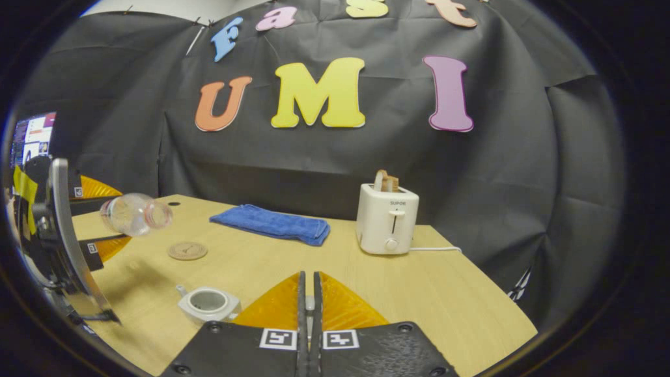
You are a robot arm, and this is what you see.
how far away is the folded blue cloth at column 272, row 224 from the camera in this shot
Roughly is fine. Answer: 0.57 m.
Which of pixel column 220, row 39 or the round coaster at column 187, row 251 is the shorter distance from the camera? Answer: The closer one is the round coaster at column 187, row 251.
What's the z-distance of the wooden table at column 448, row 308 from the camera? Roughly is fine. Answer: I'd estimate 0.25 m.
Need the farther of pixel column 307, row 122 and the white toaster at column 386, row 226 from the camera. Answer: Pixel column 307, row 122 is farther.
How far does pixel column 424, row 143 lie from the point of view of this shot? Roughly is fine. Answer: 0.60 m, roughly.
Can you measure pixel column 375, row 49 to pixel column 307, row 122? Roughly is fine. Answer: Somewhere around 0.42 m.
Check whether the distance from the camera to pixel column 375, row 49 is below 1 m. Answer yes or no. Answer: Yes.
How far apart are the white toaster at column 386, row 226 and the round coaster at column 187, row 251 in real space, point to point? Roughly is fine. Answer: Around 0.45 m, point to point.
